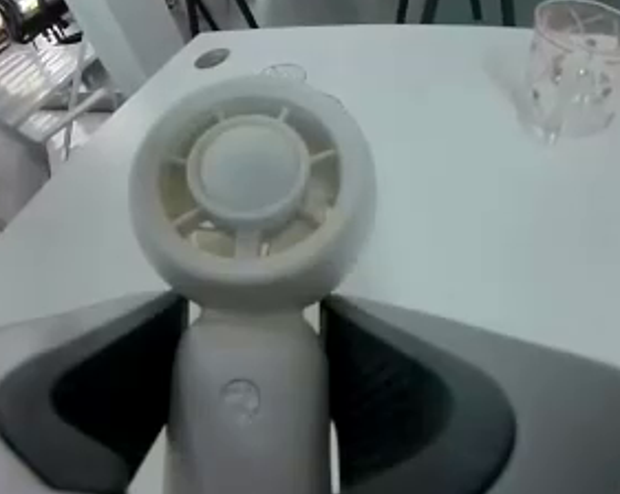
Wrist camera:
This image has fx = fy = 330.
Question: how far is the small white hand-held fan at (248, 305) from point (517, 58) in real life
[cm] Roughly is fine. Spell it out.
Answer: thirty-eight centimetres

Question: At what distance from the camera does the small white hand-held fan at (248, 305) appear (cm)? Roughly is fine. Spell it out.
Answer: nine centimetres

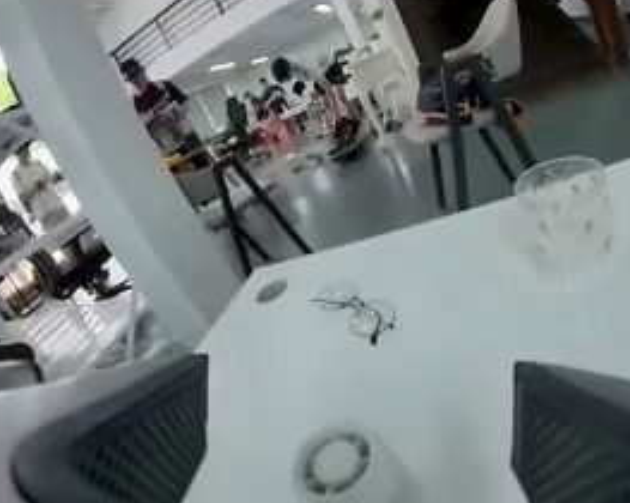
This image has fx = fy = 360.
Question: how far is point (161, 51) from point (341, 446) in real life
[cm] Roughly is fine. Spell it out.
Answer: seven hundred thirty-three centimetres

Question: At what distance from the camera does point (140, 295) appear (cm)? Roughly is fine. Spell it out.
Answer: one hundred thirty centimetres

